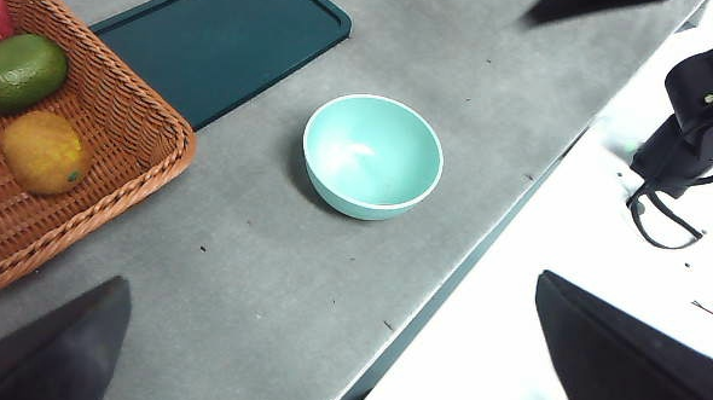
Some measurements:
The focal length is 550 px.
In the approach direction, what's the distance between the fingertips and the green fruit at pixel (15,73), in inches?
Close to 12.9 in.
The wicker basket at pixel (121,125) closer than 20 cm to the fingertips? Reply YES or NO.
NO
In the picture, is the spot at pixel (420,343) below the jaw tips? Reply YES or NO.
YES.
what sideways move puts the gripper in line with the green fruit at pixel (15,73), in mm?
Best guess: 255 mm left.
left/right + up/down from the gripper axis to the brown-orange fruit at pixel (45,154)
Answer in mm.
It's 211 mm left and 67 mm down.
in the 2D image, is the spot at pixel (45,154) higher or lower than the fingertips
The spot at pixel (45,154) is higher in the 2D image.
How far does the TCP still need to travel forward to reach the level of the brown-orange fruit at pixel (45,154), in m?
The brown-orange fruit at pixel (45,154): 0.270 m.
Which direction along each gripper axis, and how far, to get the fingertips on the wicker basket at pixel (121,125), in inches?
Move 7.1 in left, 2.6 in down and 13.2 in forward.
